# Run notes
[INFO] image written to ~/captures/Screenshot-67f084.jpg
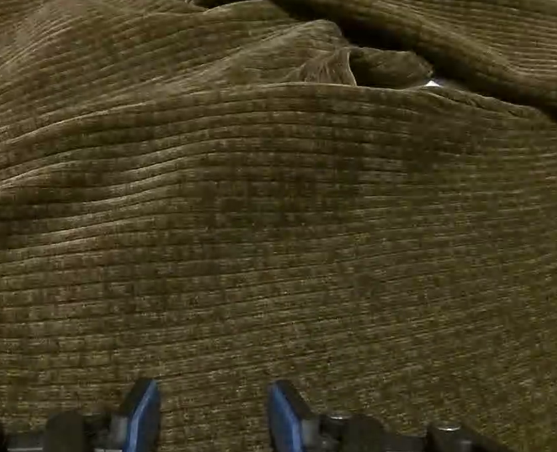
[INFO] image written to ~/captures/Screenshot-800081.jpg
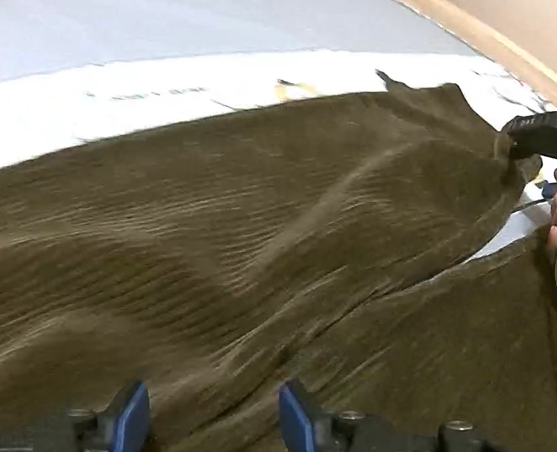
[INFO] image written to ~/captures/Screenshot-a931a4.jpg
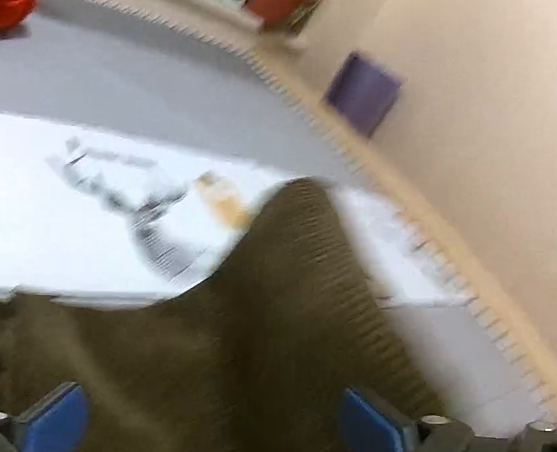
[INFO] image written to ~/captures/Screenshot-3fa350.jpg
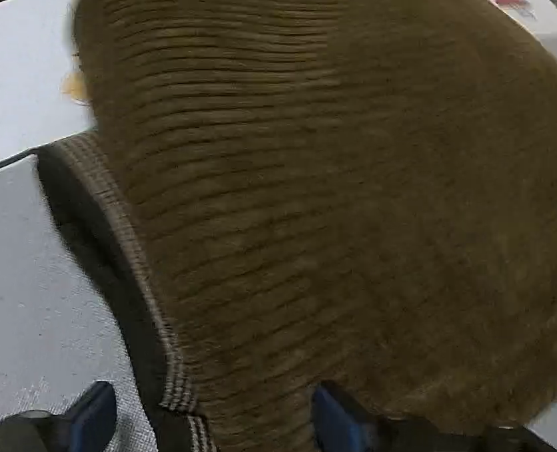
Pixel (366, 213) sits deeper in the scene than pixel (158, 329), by 3.4cm.
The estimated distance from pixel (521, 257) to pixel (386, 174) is 7.3cm.
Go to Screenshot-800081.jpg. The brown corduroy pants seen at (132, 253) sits 25.8cm from the camera.
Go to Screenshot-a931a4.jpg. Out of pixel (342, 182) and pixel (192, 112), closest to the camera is pixel (192, 112).
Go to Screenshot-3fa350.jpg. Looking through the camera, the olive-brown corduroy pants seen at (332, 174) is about 18.6cm away.
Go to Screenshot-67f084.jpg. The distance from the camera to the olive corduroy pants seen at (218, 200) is 19.8cm.
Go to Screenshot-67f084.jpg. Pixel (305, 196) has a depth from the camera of 20.9cm.
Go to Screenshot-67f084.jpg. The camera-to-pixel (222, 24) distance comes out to 28.0cm.
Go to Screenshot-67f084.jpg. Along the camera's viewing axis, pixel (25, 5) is 27.1cm out.
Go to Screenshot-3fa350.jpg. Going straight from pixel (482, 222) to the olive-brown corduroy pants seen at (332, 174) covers 7.3cm.
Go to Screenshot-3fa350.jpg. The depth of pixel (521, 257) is 20.3cm.
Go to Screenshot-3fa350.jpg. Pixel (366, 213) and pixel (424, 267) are 3.0cm apart.
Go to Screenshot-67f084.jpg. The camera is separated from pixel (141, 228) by 18.6cm.
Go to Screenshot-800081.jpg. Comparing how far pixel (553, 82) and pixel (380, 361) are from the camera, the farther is pixel (553, 82).
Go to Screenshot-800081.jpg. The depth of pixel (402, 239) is 32.6cm.
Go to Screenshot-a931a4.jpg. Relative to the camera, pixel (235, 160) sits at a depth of 83.8cm.
